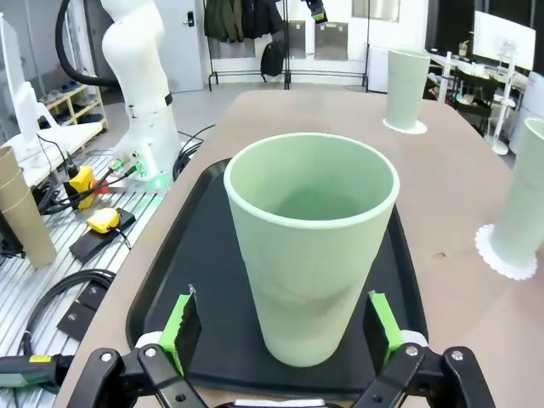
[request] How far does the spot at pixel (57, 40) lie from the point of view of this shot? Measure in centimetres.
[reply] 49.8 centimetres
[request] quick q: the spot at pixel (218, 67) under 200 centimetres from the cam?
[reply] no
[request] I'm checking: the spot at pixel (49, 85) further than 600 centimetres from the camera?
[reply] no
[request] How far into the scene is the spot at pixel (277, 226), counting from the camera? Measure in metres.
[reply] 0.122 metres
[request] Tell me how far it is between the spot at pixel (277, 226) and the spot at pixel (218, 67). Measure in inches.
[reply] 167.2 inches
